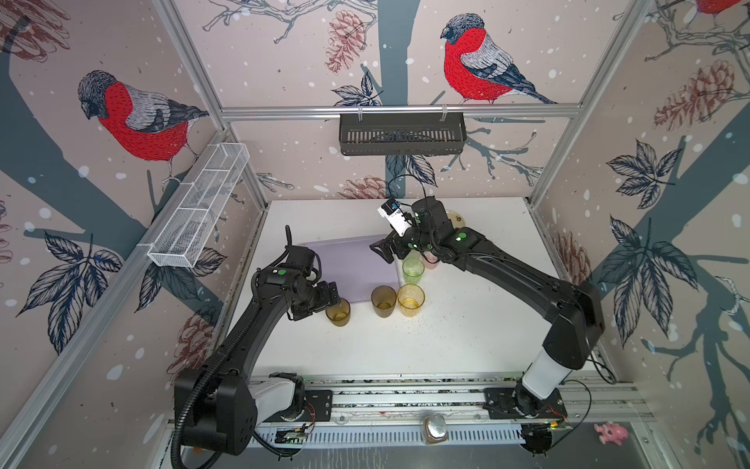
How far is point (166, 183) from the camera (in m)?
0.747
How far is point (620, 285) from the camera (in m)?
0.804
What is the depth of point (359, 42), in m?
0.819
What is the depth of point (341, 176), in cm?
118.0
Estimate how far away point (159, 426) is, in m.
0.702
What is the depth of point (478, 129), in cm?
102.2
